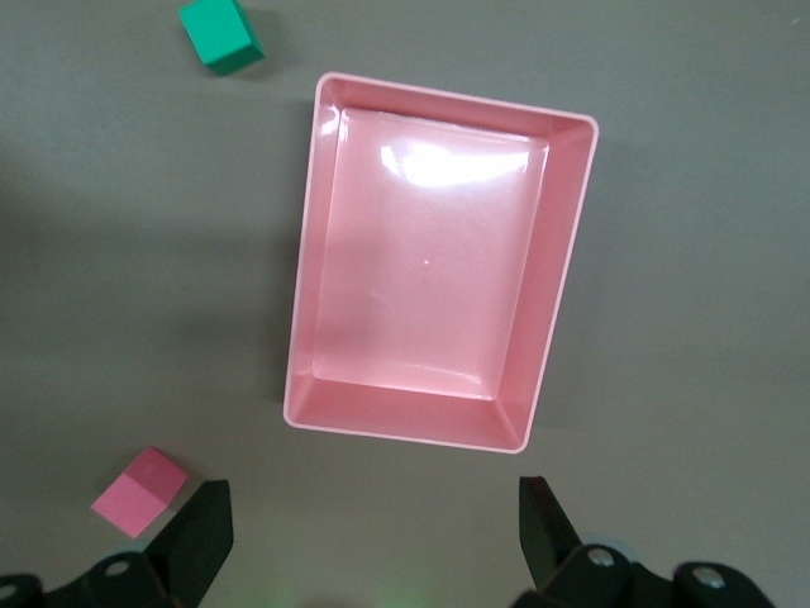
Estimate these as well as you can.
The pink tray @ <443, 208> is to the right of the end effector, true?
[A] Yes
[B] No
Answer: [A]
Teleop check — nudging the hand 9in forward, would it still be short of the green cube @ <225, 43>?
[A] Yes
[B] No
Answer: [A]
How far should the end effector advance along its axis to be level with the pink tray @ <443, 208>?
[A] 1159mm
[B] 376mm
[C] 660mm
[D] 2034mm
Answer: [B]
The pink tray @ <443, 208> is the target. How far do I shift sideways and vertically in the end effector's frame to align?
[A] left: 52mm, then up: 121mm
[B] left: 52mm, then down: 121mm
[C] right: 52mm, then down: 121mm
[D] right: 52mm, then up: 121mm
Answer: [D]
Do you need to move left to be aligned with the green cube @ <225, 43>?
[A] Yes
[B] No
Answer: [A]
